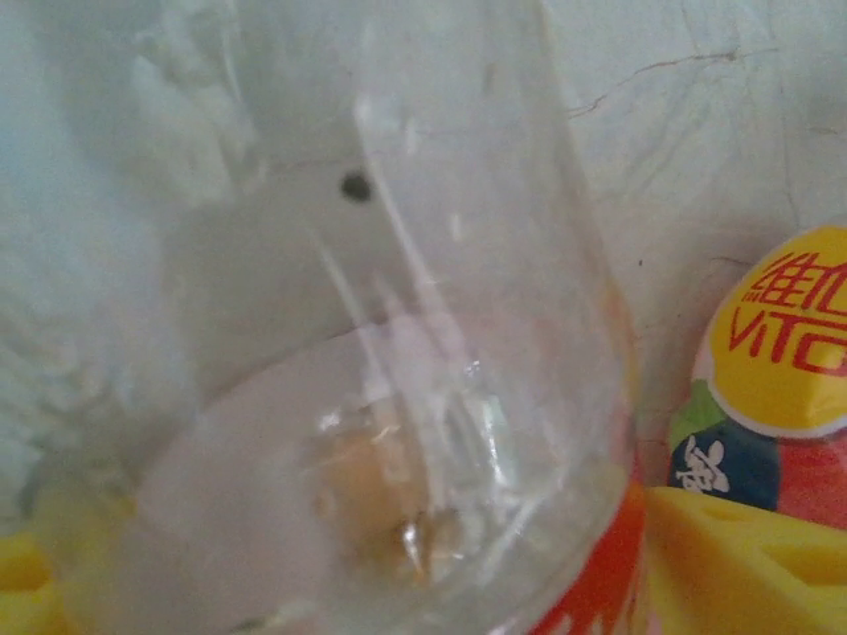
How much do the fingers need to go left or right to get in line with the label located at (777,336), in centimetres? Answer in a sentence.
The left-right offset of the label located at (777,336) with respect to the end effector is 6.7 cm right.
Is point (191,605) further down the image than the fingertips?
Yes.
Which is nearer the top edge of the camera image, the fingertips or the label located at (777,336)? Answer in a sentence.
The label located at (777,336) is closer to the top edge than the fingertips.
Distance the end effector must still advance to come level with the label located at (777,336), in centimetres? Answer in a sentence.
In the pointing direction, the distance still to close between the jaws and the label located at (777,336) is 1.7 cm.
